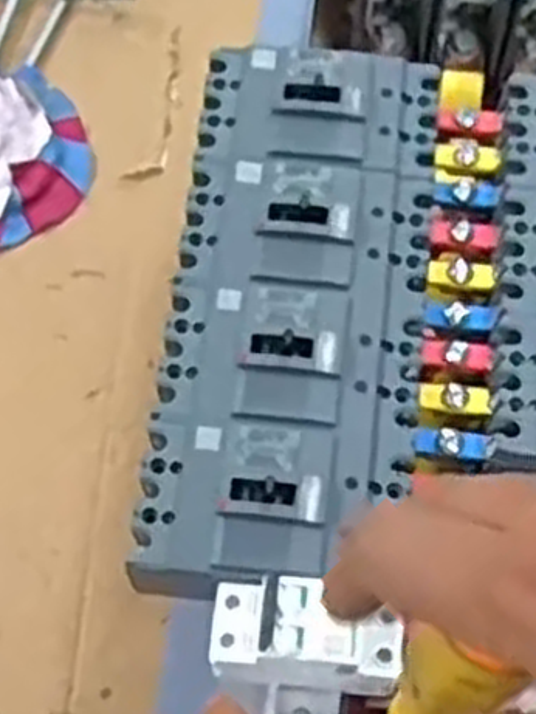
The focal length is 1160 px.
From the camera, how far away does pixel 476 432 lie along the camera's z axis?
1.901ft

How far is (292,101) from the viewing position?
62.8 centimetres

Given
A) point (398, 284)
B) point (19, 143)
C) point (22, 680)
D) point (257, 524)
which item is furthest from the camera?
point (19, 143)

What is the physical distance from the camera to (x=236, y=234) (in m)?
0.594

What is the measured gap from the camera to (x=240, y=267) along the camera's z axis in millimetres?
584

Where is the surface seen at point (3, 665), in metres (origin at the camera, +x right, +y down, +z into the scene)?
(-0.151, 0.176, 0.653)

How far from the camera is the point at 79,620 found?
26.31 inches

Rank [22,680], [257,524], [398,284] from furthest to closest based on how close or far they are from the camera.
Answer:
[22,680], [398,284], [257,524]

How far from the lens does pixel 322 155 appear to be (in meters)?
0.614

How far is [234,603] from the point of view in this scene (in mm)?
516

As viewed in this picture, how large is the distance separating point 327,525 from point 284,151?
208 millimetres

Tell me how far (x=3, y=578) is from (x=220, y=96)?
302 millimetres

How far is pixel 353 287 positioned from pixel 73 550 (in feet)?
0.801

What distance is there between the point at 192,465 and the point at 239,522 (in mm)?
39

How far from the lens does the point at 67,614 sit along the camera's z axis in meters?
0.669

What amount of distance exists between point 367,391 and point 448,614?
310mm

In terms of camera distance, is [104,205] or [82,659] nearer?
[82,659]

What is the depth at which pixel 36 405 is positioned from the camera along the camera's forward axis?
727mm

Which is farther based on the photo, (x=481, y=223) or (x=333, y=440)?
(x=481, y=223)

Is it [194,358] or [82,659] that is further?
[82,659]

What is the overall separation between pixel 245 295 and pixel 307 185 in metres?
0.071

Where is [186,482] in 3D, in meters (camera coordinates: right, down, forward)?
(-0.038, 0.058, 0.535)

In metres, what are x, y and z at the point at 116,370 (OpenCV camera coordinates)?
(-0.096, 0.009, 0.739)
